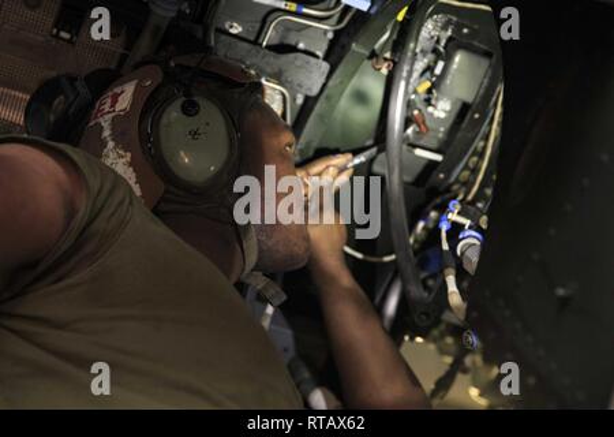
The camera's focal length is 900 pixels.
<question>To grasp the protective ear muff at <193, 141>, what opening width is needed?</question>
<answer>About 9.2 cm.</answer>
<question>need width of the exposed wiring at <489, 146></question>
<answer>Just about 0.8 cm.</answer>
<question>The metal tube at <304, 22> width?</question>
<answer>Close to 0.8 cm.</answer>
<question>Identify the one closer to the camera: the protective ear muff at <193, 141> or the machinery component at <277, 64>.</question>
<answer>The protective ear muff, I think.</answer>
